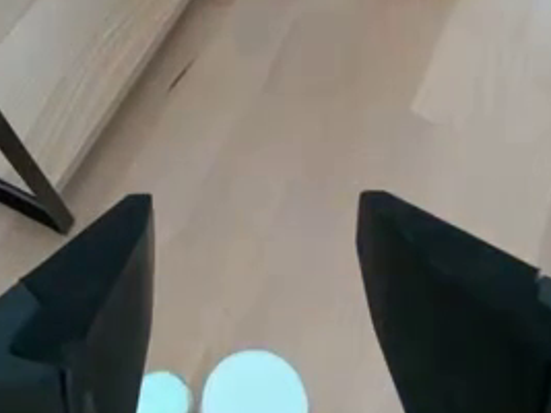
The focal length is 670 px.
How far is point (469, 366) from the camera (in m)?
0.073
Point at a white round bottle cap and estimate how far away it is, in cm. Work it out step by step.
Location: (254, 397)
Opposite edges: (201, 407), (308, 407)
Size in pixels = 308 − 201 = 107 px
Actual size ≈ 4.5 cm
Depth = focal length × actual size ÷ size in pixels = 670 × 4.5 ÷ 107 = 28.2 cm
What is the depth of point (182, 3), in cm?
43.2
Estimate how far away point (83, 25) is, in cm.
42.4
